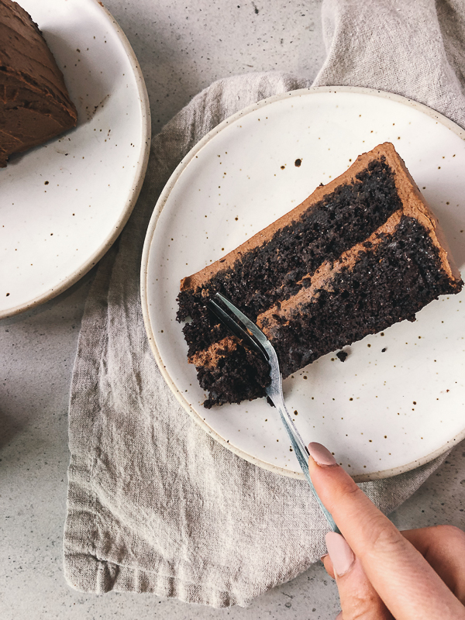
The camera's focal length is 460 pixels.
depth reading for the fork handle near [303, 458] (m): 0.201
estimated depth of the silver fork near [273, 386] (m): 0.203
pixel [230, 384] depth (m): 0.200
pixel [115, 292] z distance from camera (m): 0.231
